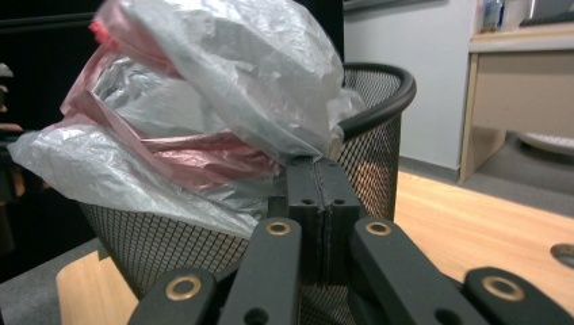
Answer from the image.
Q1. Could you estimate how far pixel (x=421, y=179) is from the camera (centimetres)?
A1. 57.5cm from the camera.

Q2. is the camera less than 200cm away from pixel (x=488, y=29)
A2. Yep.

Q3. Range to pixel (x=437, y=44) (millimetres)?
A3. 1396mm or so.

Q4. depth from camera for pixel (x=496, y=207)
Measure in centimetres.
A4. 46.6cm from the camera.

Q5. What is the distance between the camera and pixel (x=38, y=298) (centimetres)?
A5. I'd say 111.9cm.

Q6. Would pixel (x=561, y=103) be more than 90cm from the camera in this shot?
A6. Yep.

